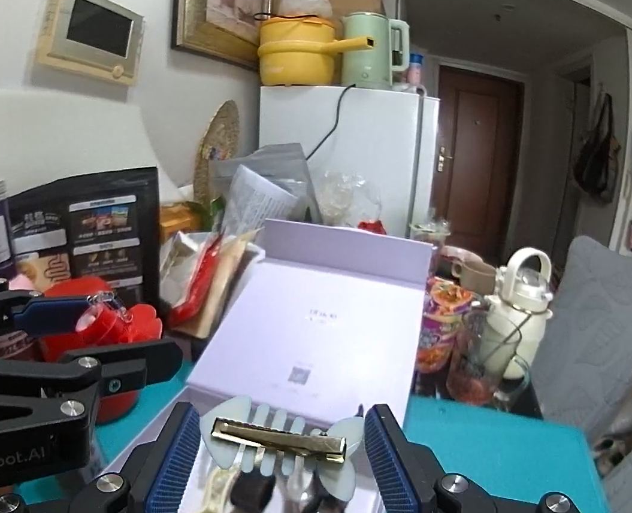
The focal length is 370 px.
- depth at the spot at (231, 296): 0.487 metres.
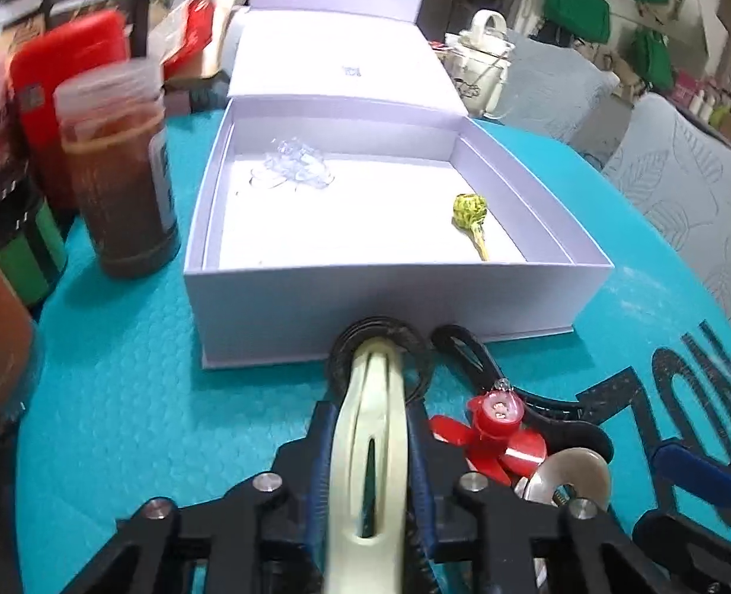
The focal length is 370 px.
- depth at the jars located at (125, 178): 0.144 metres.
